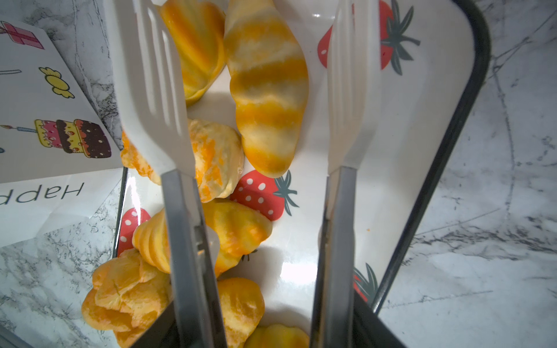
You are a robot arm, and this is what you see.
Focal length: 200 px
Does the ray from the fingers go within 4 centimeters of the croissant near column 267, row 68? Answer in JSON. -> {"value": false}
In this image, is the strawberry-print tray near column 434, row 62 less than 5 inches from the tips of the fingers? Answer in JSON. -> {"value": false}
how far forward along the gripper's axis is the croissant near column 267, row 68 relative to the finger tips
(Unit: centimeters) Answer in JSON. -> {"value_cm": 8.1}
